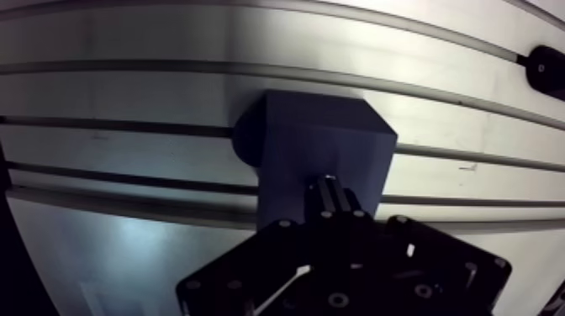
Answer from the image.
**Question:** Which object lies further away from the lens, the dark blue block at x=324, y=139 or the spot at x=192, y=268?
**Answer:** The spot at x=192, y=268

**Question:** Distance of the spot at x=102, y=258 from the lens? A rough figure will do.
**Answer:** 29 cm

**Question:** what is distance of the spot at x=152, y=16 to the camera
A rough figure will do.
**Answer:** 20 cm

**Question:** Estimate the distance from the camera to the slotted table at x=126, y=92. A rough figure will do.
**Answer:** 23 cm

